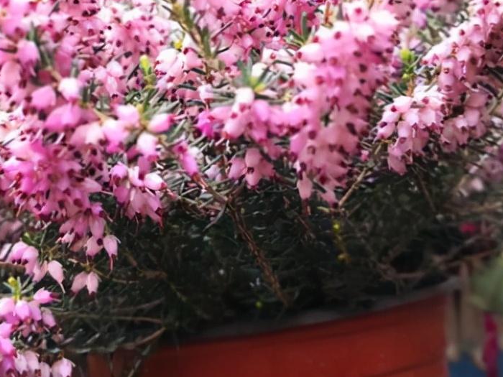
depth to the pot rim at pixel [313, 315]	18.8 inches
camera depth of the spot at [493, 332]	25.7 inches
lens-to-spot at [128, 243] distance	18.0 inches
distance camera to the spot at [257, 332]	18.8 inches
depth of the spot at [31, 154]	15.3 inches
